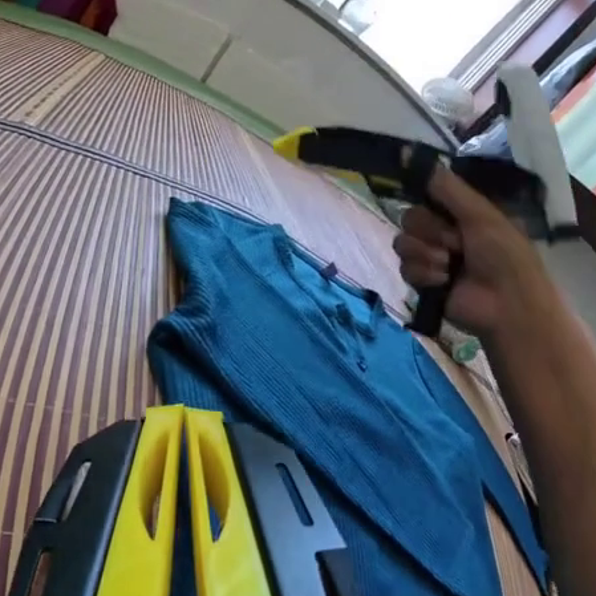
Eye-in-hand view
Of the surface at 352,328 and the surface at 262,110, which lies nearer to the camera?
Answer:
The closer one is the surface at 352,328.
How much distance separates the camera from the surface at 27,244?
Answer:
It's roughly 0.276 meters from the lens.
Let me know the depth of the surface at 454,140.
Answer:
Roughly 1.820 meters from the viewpoint.
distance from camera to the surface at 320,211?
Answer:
Close to 1.000 meters.
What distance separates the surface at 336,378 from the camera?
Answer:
0.449 meters, roughly.
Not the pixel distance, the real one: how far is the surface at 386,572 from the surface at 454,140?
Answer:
My estimate is 1.966 meters.
